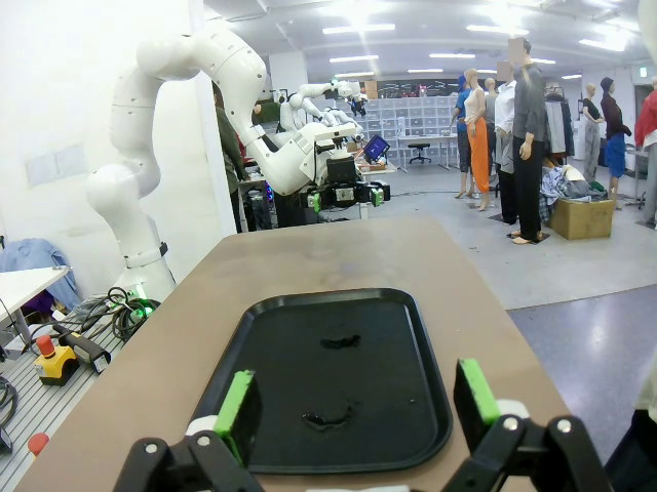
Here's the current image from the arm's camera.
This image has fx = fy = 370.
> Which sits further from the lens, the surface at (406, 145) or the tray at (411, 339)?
The surface at (406, 145) is more distant.
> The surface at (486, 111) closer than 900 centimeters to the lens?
yes
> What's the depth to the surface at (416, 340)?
I'd estimate 0.464 meters.
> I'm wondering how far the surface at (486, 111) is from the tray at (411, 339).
Approximately 4.225 meters.
